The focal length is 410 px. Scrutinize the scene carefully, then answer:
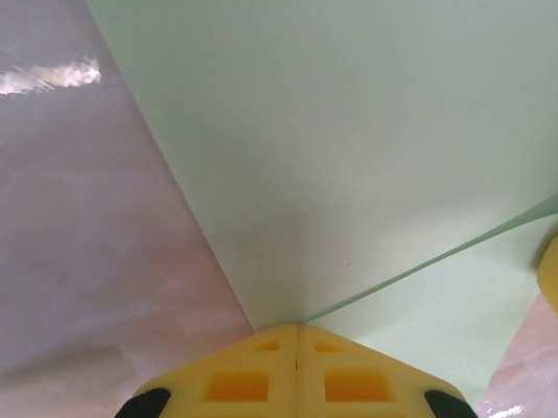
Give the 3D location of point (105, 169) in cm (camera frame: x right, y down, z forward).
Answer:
(-2.9, -0.7, 6.9)

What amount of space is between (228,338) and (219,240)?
0.078 feet

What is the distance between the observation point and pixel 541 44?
77 millimetres

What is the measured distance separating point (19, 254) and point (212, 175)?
3.6cm

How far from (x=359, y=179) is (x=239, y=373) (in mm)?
42

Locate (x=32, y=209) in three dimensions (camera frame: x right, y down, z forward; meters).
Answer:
(-0.041, 0.000, 0.070)

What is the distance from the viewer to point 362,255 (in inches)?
3.42

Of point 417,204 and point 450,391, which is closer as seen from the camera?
point 450,391

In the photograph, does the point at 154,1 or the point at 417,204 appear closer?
the point at 154,1

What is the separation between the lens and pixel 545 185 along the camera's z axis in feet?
0.297

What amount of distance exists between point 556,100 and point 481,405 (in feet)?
0.292

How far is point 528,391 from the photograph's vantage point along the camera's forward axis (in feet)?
0.401

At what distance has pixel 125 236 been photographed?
7.5 cm

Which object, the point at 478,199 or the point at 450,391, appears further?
the point at 478,199

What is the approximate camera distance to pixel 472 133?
8.1cm

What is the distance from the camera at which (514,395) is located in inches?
4.77

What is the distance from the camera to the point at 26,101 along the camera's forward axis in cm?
6.3

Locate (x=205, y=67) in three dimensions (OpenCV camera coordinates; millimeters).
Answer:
(-12, -23, 66)

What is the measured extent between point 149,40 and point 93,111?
0.047ft

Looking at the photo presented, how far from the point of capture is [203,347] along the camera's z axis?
8.9cm

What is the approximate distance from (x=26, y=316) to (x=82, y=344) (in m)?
0.012
